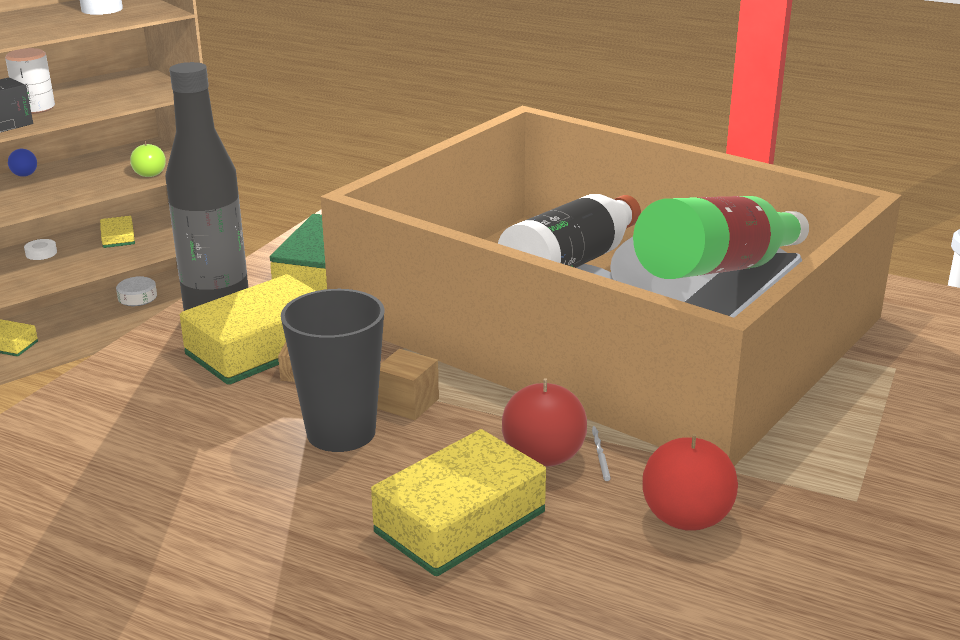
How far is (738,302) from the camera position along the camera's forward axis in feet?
3.19

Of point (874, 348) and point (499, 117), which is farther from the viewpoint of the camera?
point (499, 117)

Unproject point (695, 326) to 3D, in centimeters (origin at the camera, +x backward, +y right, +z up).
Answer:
(-86.7, 15.2, -0.5)

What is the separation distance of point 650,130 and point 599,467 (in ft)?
9.52

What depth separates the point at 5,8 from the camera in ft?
7.91

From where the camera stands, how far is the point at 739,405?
2.890ft

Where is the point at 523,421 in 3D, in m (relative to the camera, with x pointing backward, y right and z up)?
(-0.881, 0.031, -0.073)

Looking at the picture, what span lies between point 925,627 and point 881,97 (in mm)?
3479

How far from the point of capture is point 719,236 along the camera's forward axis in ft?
2.98

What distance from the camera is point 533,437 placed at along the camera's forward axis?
2.881 ft

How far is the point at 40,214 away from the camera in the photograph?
234.4cm

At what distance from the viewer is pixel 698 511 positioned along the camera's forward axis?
31.98 inches

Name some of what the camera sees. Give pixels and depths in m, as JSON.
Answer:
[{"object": "bottle", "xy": [575, 229], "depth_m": 1.042}, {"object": "cup", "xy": [336, 364], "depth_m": 0.882}]

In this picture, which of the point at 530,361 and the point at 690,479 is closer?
the point at 690,479

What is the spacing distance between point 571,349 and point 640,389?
0.06 metres

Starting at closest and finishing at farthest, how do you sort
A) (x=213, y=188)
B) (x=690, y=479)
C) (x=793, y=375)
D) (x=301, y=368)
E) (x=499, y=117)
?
(x=690, y=479) < (x=301, y=368) < (x=793, y=375) < (x=213, y=188) < (x=499, y=117)

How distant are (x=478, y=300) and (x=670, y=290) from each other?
0.621 feet

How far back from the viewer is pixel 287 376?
3.336 ft
